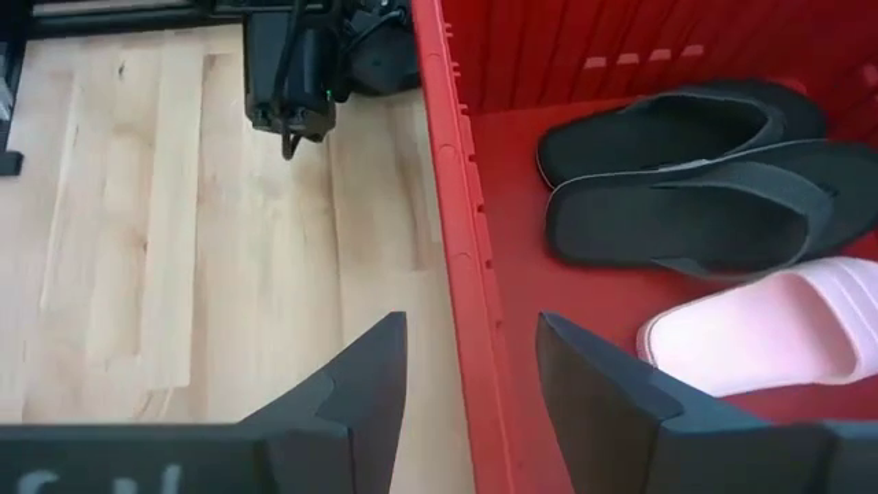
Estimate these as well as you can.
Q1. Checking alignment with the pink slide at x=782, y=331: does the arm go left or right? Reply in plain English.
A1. To grasp the pink slide at x=782, y=331, the jaws have to slide right.

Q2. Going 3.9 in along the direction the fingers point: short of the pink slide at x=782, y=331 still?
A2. yep

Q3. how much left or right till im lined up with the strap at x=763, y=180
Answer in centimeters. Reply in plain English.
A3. The TCP must translate sideways to align with the strap at x=763, y=180, by 24.5 cm right.

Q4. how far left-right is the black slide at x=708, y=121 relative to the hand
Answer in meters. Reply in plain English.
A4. With respect to the gripper tips, the lateral displacement of the black slide at x=708, y=121 is 0.256 m right.

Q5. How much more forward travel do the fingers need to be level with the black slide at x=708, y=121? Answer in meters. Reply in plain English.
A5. For the fingertips to be even with the black slide at x=708, y=121, the arm must advance 0.357 m.

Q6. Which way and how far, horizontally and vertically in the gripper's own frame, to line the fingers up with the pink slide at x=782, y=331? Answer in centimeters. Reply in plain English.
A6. Aligning the claw with the pink slide at x=782, y=331 in the end effector's frame takes 27.3 cm right and 13.4 cm down.

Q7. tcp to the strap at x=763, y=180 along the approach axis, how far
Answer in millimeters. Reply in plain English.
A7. Ignoring sideways offset, the strap at x=763, y=180 is ahead of the fingertips along the gripper's pointing direction by 248 mm.

